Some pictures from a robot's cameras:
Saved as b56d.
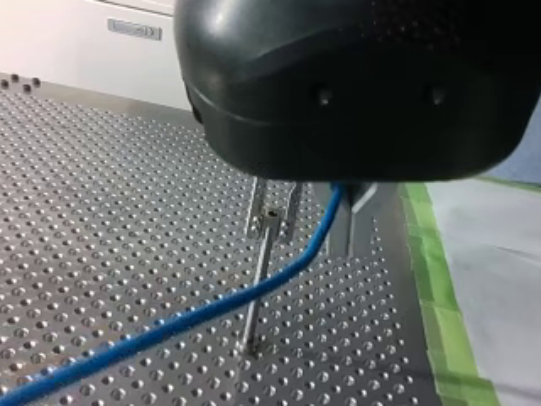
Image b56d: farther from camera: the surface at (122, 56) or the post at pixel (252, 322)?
surface at (122, 56)
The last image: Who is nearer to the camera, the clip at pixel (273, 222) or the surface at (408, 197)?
clip at pixel (273, 222)
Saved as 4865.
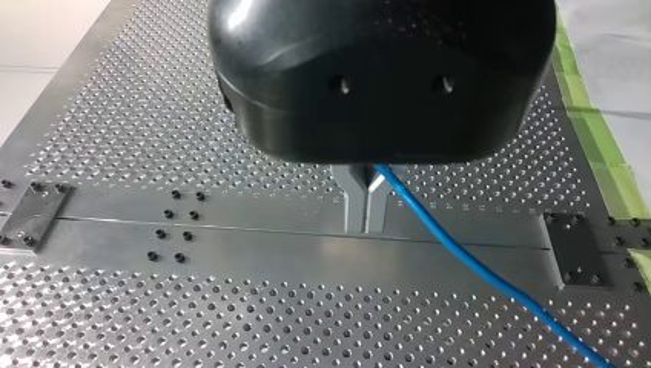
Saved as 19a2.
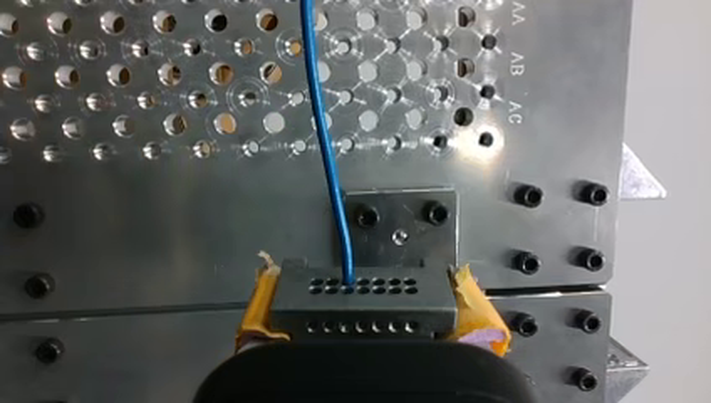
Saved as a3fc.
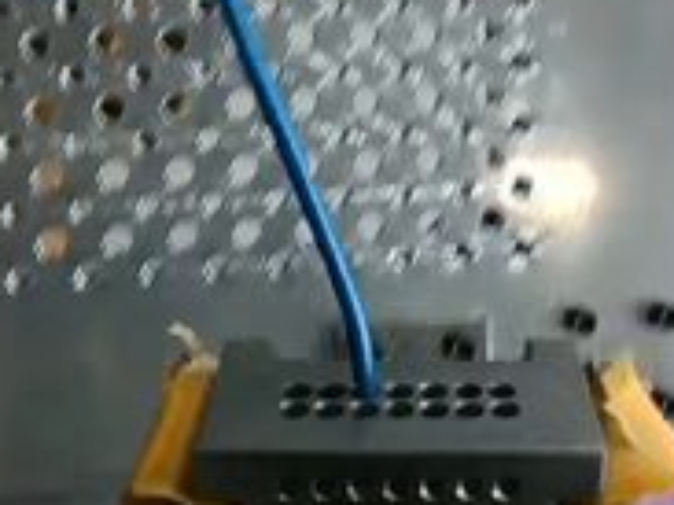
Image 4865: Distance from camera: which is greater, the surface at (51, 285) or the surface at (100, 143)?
surface at (100, 143)
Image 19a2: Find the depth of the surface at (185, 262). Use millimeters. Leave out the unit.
218
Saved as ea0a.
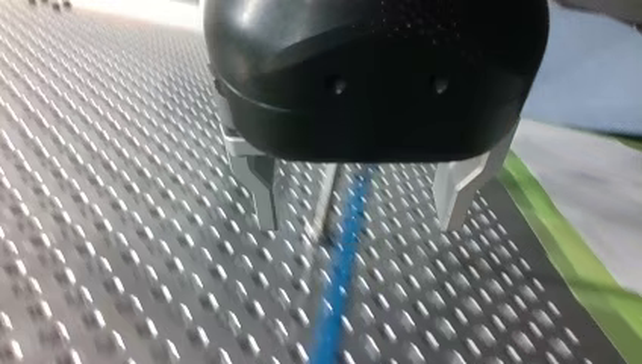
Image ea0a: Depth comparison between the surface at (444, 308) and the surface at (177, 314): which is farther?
surface at (444, 308)
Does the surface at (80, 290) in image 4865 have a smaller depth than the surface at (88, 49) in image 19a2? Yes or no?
No
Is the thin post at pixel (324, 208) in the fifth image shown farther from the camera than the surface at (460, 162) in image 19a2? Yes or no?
Yes
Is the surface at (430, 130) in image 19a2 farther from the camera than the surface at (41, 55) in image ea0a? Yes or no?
No
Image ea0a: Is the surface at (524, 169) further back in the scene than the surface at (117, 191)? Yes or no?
Yes
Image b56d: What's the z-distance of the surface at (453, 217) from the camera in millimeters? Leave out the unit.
657
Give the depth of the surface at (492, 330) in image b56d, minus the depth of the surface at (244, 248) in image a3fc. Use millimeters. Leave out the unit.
120
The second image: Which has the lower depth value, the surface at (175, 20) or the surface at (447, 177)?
surface at (447, 177)
